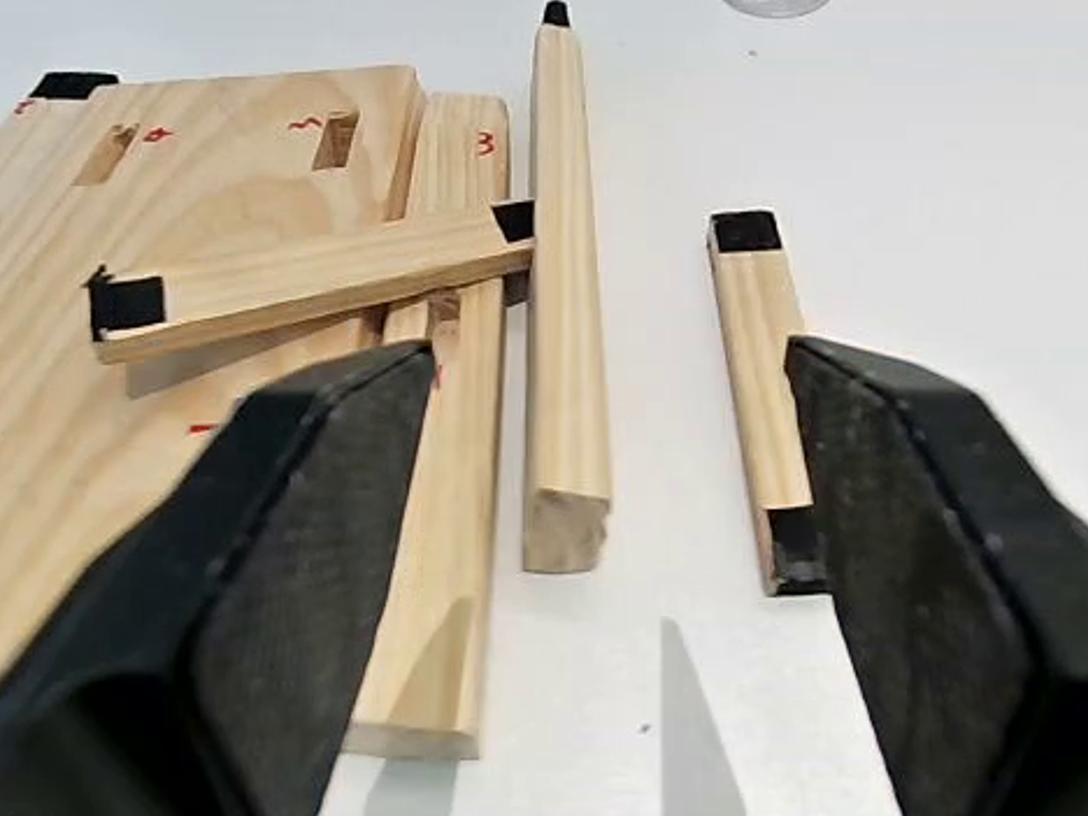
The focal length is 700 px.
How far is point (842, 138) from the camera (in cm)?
29.4
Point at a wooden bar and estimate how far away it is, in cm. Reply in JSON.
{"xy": [570, 480], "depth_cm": 16.8}
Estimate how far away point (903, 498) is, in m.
0.067
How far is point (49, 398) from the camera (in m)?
0.197
